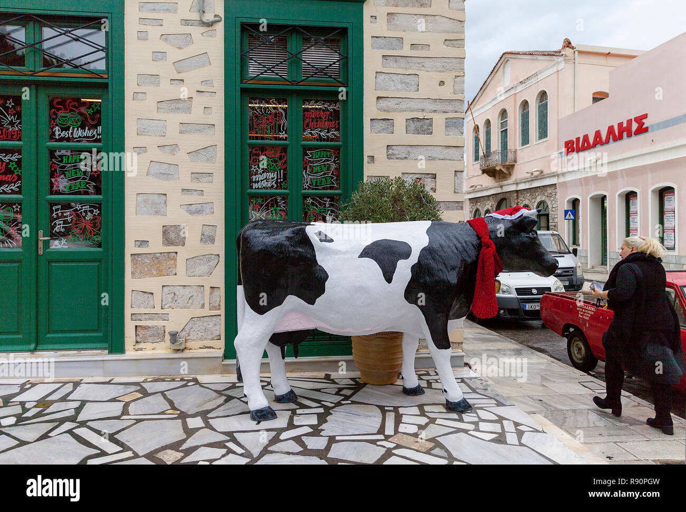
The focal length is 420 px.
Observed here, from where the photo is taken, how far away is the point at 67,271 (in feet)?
15.1

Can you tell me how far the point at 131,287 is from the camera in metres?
4.55

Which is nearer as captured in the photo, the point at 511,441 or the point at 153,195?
the point at 511,441

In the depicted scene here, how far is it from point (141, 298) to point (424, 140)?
3.60 m

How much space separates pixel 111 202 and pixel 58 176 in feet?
2.38

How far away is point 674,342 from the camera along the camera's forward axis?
11.4 ft

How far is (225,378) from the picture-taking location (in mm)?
4430

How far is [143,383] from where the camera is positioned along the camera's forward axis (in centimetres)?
425

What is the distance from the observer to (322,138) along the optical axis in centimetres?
491

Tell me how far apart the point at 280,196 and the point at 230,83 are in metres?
1.33

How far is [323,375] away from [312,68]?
3.45 m

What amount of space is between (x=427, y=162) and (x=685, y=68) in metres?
12.1

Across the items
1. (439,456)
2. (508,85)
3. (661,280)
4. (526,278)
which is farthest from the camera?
(508,85)

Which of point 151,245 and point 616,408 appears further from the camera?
point 151,245

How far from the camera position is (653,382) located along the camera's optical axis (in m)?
3.42

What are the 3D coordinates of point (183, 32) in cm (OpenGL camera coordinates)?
(-172, 241, -457)

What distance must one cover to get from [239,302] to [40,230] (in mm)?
2726

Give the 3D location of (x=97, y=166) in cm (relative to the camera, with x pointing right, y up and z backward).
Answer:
(-270, 98, -465)

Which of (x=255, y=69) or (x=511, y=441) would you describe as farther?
(x=255, y=69)

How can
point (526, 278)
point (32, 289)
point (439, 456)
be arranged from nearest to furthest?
point (439, 456), point (32, 289), point (526, 278)

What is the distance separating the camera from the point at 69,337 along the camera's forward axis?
4617mm

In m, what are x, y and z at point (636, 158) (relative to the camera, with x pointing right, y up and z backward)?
(9.68, 3.20, -13.97)

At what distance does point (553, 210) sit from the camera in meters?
18.5
